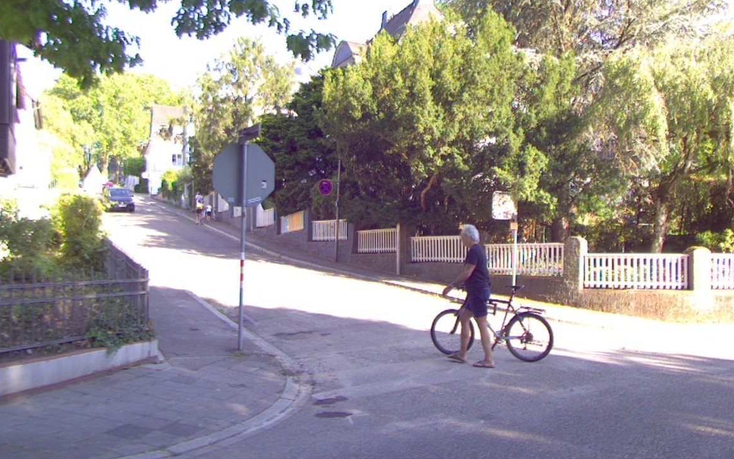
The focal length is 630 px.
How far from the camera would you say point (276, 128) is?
90.5 ft

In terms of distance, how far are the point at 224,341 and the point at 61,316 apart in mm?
2305

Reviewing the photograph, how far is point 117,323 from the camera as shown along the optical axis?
7.43 meters

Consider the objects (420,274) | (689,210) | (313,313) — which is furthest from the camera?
(689,210)

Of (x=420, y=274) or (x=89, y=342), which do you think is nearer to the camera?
(x=89, y=342)

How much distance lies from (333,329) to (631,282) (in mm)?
8656

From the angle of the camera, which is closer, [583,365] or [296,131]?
[583,365]

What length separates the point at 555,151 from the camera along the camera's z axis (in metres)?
17.7

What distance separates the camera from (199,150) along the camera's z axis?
43564 millimetres

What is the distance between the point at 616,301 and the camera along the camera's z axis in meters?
15.3

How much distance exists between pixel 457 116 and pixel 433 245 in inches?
175

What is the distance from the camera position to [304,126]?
88.1 ft

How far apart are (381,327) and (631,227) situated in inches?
693

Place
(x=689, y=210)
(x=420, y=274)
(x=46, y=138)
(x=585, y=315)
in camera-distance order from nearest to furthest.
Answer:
(x=585, y=315) < (x=420, y=274) < (x=689, y=210) < (x=46, y=138)

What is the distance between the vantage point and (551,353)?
8.86m

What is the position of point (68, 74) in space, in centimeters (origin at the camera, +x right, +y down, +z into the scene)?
(-361, -181, 754)

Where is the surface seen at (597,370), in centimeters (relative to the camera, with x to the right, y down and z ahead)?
(285, 169, 777)

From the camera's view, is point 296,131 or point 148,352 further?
point 296,131

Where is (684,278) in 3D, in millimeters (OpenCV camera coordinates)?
(7647, 1144, 15254)

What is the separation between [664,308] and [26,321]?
13.6 metres

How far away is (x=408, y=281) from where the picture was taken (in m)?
18.2

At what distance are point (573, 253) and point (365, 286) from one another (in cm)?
534

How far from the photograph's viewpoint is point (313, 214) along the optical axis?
1053 inches
